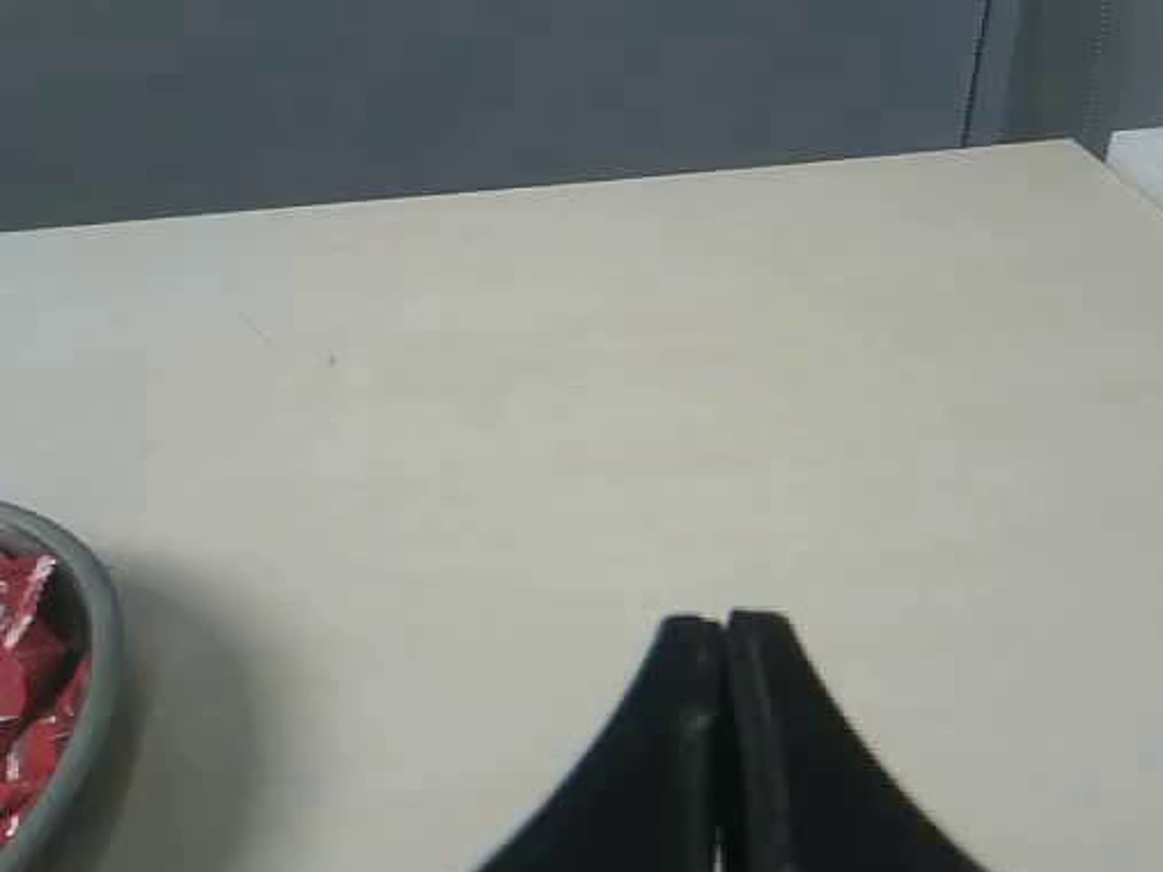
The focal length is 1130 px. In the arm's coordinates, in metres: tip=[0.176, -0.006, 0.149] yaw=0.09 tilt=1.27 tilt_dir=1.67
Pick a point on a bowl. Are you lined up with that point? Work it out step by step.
Bowl: at (92, 634)
Spot straight below the gripper: below the image
Gap right in the image ~ -0.181 m
Gap up in the image ~ 0.139 m
Image right, in the arm's axes = (cos(yaw), sin(yaw)) = (cos(0.09), sin(0.09)) = (0.996, 0.090)
Image up, in the arm's axes = (-sin(yaw), cos(yaw)) = (-0.090, 0.996)
Move = gap right * image right + gap up * image up = -0.181 * (0.996, 0.090) + 0.139 * (-0.090, 0.996) = (-0.193, 0.122) m
Target = tip + move = (0.176, -0.006) + (-0.193, 0.122) = (-0.017, 0.116) m
Length of the move = sqrt((-0.193)**2 + 0.122**2) = 0.228 m
Lined up (within 0.02 m)? 0.228 >= 0.02, so no
